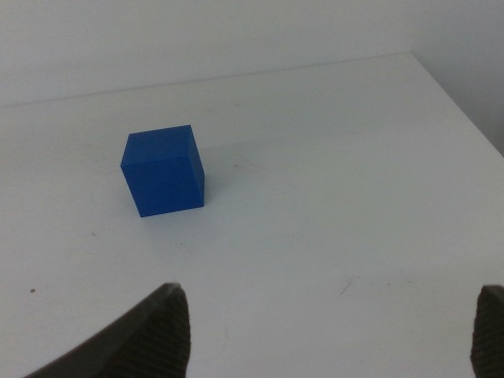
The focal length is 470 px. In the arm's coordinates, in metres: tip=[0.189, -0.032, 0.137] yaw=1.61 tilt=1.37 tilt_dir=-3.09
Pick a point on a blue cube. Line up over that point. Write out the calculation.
Blue cube: at (163, 169)
Where the gripper would land: below the picture
Gap right in the picture ≈ -0.124 m
Gap up in the picture ≈ 0.231 m
Picture right, in the arm's axes = (cos(yaw), sin(yaw)) = (cos(1.61), sin(1.61)) = (-0.039, 0.999)
Picture up, in the arm's axes = (-sin(yaw), cos(yaw)) = (-0.999, -0.039)
Move = gap right · picture right + gap up · picture up = -0.124 · (-0.039, 0.999) + 0.231 · (-0.999, -0.039) = (-0.226, -0.133) m
Goal = tip + move = (0.189, -0.032) + (-0.226, -0.133) = (-0.037, -0.165) m
Distance to move = √((-0.226)² + (-0.133)²) = 0.262 m
Lined up before the move (within 0.02 m)? 0.262 ≥ 0.02, so no
